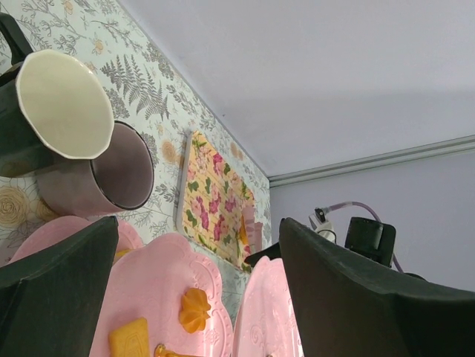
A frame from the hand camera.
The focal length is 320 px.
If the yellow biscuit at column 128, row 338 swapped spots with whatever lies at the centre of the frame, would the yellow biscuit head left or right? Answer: Right.
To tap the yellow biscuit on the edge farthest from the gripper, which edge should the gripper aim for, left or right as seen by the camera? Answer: Left.
